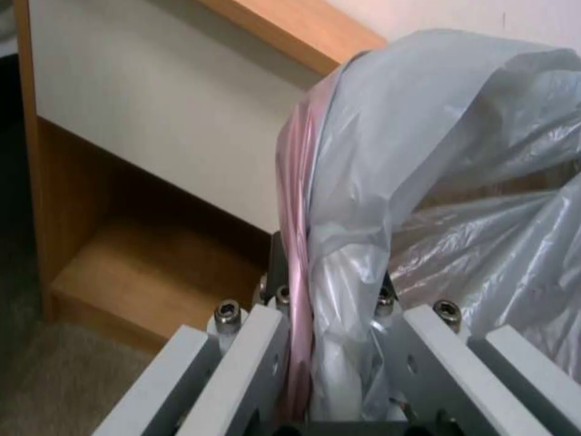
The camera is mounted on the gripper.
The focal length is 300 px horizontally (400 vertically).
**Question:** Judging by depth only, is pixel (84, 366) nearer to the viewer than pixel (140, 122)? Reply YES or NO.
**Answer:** NO.

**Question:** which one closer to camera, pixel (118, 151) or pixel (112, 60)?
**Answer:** Pixel (112, 60).

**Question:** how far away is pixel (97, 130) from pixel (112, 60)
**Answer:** 73 mm.

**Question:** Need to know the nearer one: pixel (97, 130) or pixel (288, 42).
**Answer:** Pixel (288, 42).

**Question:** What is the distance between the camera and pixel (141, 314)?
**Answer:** 476 mm.

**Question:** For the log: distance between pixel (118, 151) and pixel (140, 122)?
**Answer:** 49 mm.

